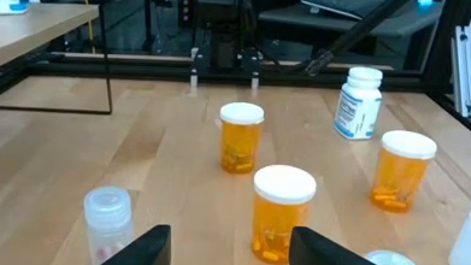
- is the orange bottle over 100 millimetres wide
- no
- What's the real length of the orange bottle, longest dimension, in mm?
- approximately 76 millimetres
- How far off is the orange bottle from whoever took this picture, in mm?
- approximately 282 millimetres
